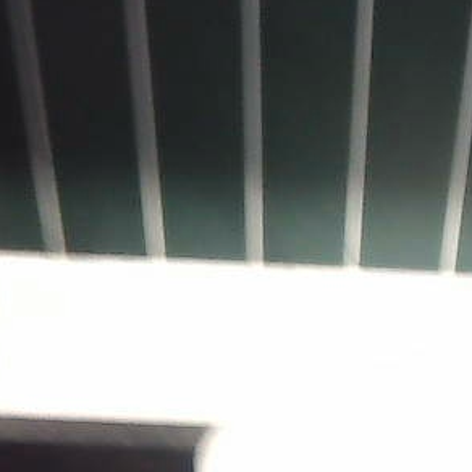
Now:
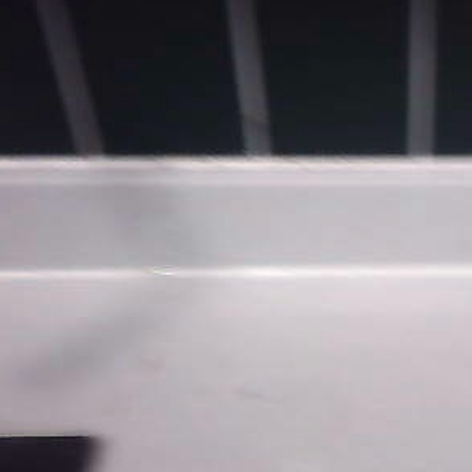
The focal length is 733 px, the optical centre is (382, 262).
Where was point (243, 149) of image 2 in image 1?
[341, 264]
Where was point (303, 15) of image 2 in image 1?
[384, 194]
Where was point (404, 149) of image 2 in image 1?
[437, 268]
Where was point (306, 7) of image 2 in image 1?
[387, 190]
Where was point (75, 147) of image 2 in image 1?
[245, 258]
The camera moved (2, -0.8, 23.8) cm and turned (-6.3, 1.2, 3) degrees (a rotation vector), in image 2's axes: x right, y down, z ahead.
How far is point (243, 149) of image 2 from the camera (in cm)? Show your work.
In image 1: (341, 264)
Lens distortion: small
Without the rotation = (341, 264) rotated by (6.3, -1.2, -3) degrees = (323, 186)
Shift in x = 323 - 243 = 80 px
Pixels from centre = 323 - 382 = -59 px
Depth = (focal length · move right - pixels from centre · move ahead) / shift = (733 · 2 - (-59) · 23.8) / 80 = (1466 - (-1404.2)) / 80 = 2870.2 / 80 = 35.9 cm
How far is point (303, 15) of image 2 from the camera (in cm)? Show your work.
In image 1: (384, 194)
Lens distortion: small
Without the rotation = (384, 194) rotated by (6.3, -1.2, -3) degrees = (363, 112)
Shift in y = 112 - 15 = 97 px
Pixels from centre = 112 - 262 = -150 px
Depth = (focal length · move down - pixels from centre · move ahead) / shift = (733 · (-0.8) - (-150) · 23.8) / 97 = (-586.4 - (-3570)) / 97 = 2983.6 / 97 = 30.8 cm
